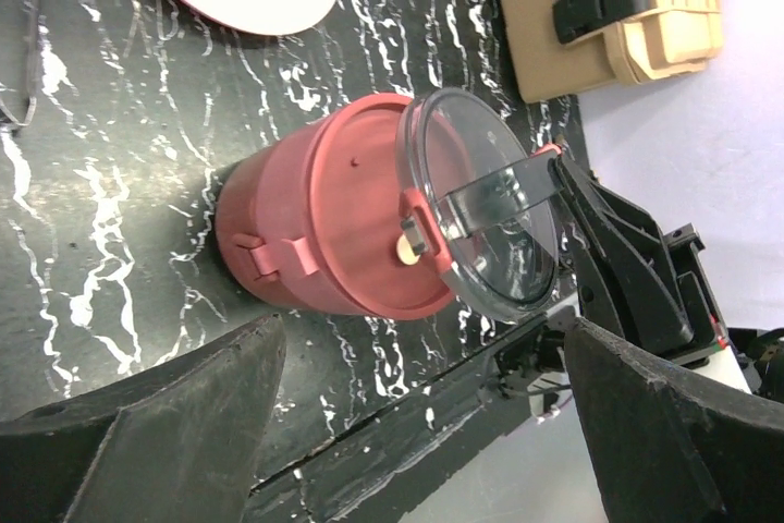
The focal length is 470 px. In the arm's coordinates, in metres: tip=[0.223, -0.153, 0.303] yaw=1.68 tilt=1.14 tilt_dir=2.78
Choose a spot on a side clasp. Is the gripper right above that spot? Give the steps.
Side clasp: at (277, 256)
Where the gripper would land: (157, 306)
Offset right in the picture ~ 0.036 m
Offset up in the picture ~ 0.032 m
Picture right, in the arm's axes = (cos(yaw), sin(yaw)) = (cos(1.68), sin(1.68)) = (-0.109, 0.994)
Picture up, in the arm's axes = (-sin(yaw), cos(yaw)) = (-0.994, -0.109)
Move = offset right * picture right + offset up * picture up = 0.036 * (-0.109, 0.994) + 0.032 * (-0.994, -0.109) = (-0.036, 0.032) m
Target = tip + move = (0.223, -0.153) + (-0.036, 0.032) = (0.187, -0.121) m
Distance to move = sqrt((-0.036)**2 + 0.032**2) = 0.048 m
Lined up (within 0.02 m)? 0.048 >= 0.02, so no
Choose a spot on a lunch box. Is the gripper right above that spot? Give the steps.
Lunch box: at (304, 229)
Where the gripper would land: (157, 306)
Offset right in the picture ~ 0.030 m
Offset up in the picture ~ 0.045 m
Picture right, in the arm's axes = (cos(yaw), sin(yaw)) = (cos(1.68), sin(1.68)) = (-0.109, 0.994)
Picture up, in the arm's axes = (-sin(yaw), cos(yaw)) = (-0.994, -0.109)
Move = offset right * picture right + offset up * picture up = 0.030 * (-0.109, 0.994) + 0.045 * (-0.994, -0.109) = (-0.048, 0.025) m
Target = tip + move = (0.223, -0.153) + (-0.048, 0.025) = (0.175, -0.128) m
Distance to move = sqrt((-0.048)**2 + 0.025**2) = 0.054 m
Lined up (within 0.02 m)? 0.054 >= 0.02, so no
